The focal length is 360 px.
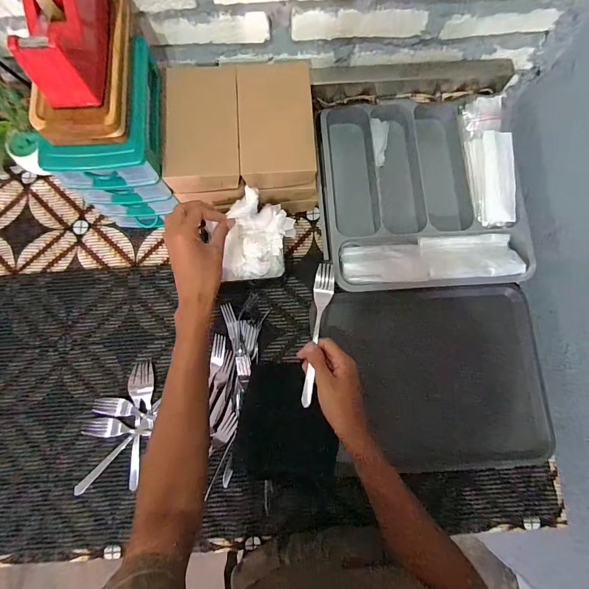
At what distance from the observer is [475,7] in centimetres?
51.7

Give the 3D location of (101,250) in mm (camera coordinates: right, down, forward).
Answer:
(-344, -79, 637)

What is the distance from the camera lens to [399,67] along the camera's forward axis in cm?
62.4

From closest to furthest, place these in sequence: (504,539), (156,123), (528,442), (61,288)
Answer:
(156,123), (528,442), (61,288), (504,539)

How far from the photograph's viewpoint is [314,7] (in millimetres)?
508

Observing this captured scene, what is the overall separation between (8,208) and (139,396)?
429 millimetres

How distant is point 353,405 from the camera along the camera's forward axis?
444mm

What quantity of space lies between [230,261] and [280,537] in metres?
0.419

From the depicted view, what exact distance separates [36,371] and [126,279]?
203mm

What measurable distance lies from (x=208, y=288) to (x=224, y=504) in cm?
33.8

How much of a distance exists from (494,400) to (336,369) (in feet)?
1.017

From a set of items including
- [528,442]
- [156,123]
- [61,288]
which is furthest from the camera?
[61,288]

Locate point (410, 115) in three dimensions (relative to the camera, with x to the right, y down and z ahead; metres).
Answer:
(0.205, -0.315, 0.631)

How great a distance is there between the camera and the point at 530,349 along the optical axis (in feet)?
1.926

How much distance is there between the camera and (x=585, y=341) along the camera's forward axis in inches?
22.81

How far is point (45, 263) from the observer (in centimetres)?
63.1

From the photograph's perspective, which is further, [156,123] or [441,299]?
[441,299]

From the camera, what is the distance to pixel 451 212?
63.8 centimetres

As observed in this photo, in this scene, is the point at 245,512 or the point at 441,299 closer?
the point at 245,512

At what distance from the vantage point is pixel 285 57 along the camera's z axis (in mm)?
577

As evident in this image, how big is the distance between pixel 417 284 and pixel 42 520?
0.674 meters

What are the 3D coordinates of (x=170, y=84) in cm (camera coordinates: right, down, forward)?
(-18.4, -31.0, 53.0)

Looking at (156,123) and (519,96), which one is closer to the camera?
(156,123)
